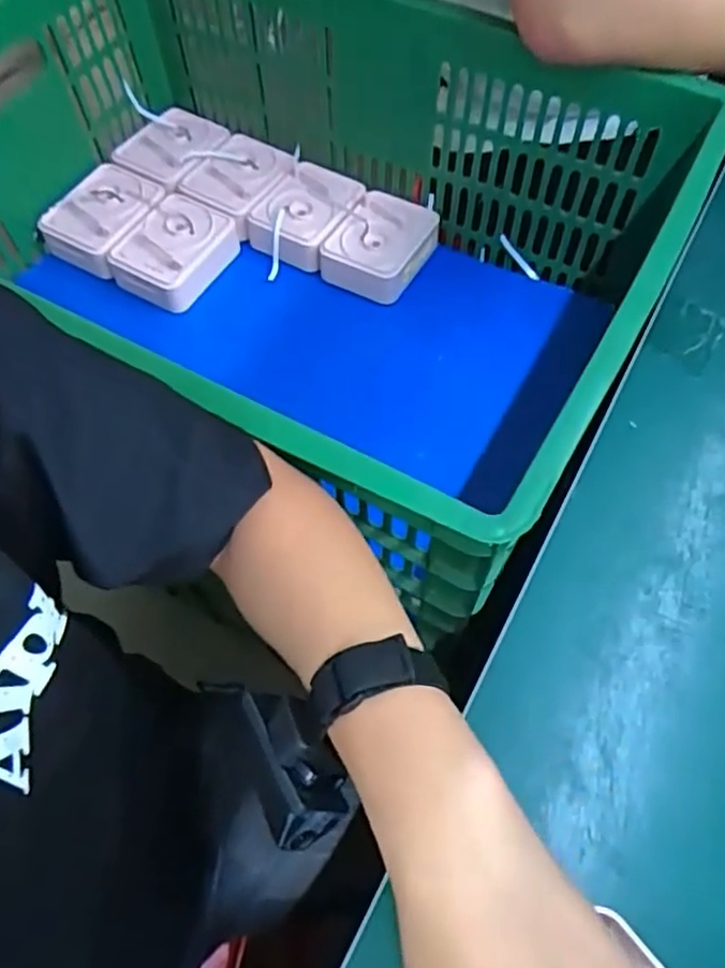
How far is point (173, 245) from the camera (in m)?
0.75
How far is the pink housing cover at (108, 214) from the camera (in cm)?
78.8
